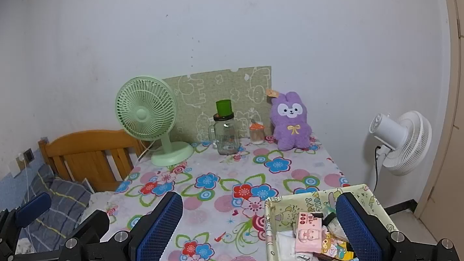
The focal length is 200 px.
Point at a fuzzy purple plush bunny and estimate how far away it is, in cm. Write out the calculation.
Location: (288, 114)
Edge pixels: (273, 124), (306, 118)
Span in the image = √((306 - 273)² + (124 - 118)²) = 34 px
True span ≈ 12.2 cm
Distance = focal length · true span / span in the image = 200 · 12.2 / 34 = 71.8 cm
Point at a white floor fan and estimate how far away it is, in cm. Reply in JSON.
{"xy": [406, 137], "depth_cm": 65.0}
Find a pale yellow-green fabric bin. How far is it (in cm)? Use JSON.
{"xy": [283, 210], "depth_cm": 33.8}
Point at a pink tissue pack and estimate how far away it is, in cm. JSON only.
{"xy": [308, 232], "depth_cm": 28.4}
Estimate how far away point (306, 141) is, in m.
0.691
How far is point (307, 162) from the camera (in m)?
0.611
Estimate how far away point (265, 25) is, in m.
0.659
